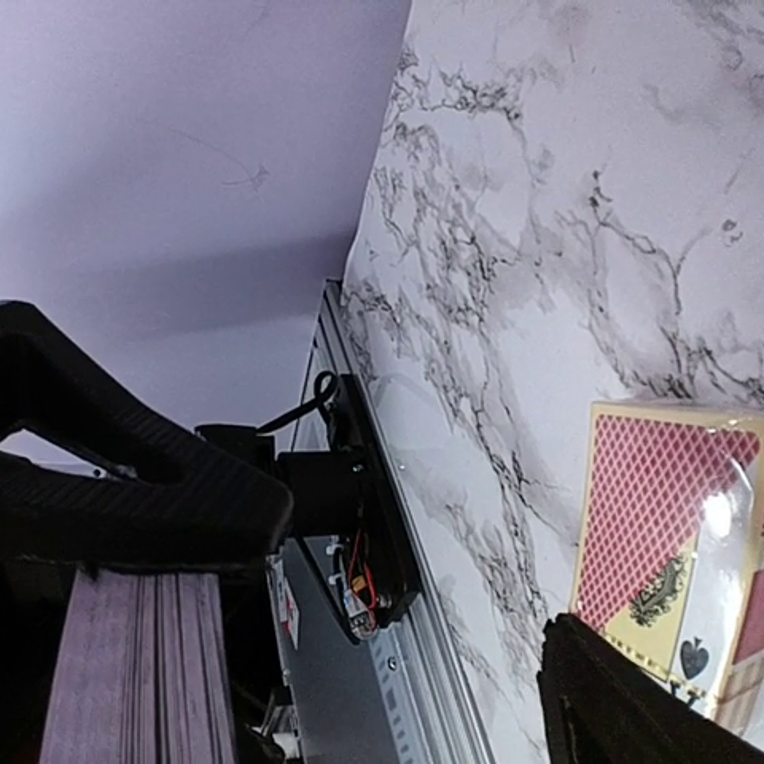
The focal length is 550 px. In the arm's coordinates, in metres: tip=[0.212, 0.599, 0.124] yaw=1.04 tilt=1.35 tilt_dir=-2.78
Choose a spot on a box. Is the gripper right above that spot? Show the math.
Box: at (693, 489)
Where the gripper would land: (341, 656)
Offset right in the picture ≈ 0.011 m
Offset up in the picture ≈ 0.027 m
Picture right, in the arm's axes = (cos(yaw), sin(yaw)) = (cos(1.04), sin(1.04)) = (0.506, 0.862)
Picture up, in the arm's axes = (-sin(yaw), cos(yaw)) = (-0.862, 0.506)
Move = offset right * picture right + offset up * picture up = 0.011 * (0.506, 0.862) + 0.027 * (-0.862, 0.506) = (-0.018, 0.023) m
New position = tip + move = (0.212, 0.599) + (-0.018, 0.023) = (0.194, 0.622) m
Distance to move = sqrt((-0.018)^2 + 0.023^2) = 0.029 m
Lined up (within 0.02 m)? 0.029 >= 0.02, so no
